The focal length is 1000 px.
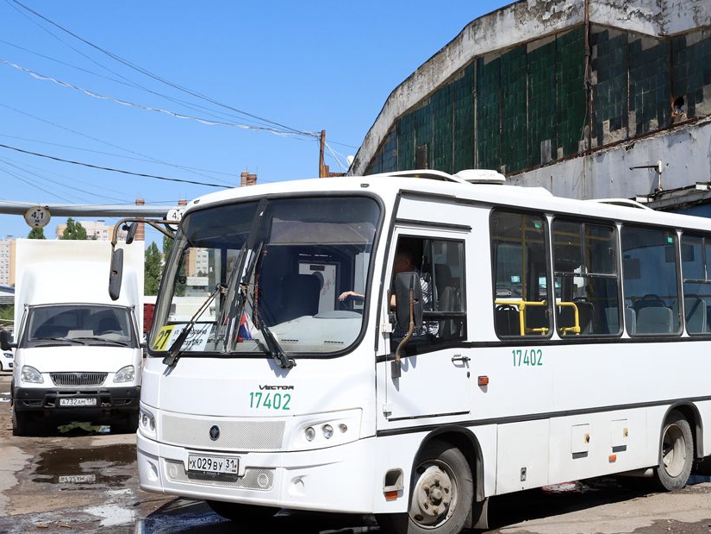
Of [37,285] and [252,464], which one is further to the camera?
[37,285]

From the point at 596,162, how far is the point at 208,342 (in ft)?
45.5

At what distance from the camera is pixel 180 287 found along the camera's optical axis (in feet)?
27.4

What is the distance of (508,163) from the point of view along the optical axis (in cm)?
2366

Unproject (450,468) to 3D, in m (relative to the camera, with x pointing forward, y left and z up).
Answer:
(7.81, -0.74, -1.57)

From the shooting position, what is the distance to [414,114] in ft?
98.5

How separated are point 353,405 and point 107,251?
11.9 meters

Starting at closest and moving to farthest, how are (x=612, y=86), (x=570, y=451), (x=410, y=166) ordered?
(x=570, y=451) → (x=612, y=86) → (x=410, y=166)

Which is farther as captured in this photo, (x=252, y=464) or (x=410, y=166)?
(x=410, y=166)

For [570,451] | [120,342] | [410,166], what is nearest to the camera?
[570,451]

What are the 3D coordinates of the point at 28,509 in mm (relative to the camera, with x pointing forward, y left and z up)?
(9949, 3155, -2343)

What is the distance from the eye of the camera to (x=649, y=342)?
32.9 feet

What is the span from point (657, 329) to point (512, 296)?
2561mm

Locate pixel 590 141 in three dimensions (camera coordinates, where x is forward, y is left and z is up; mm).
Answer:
(20356, -4848, 2577)

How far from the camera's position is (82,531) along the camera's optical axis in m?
8.68

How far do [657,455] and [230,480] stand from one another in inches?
191

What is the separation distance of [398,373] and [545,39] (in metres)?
16.3

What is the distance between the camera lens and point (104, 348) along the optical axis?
1644cm

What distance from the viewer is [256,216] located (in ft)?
25.6

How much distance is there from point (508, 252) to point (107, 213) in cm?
2264

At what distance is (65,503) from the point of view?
33.6 ft

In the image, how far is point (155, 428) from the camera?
7.94m

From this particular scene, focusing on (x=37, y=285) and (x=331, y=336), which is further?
(x=37, y=285)
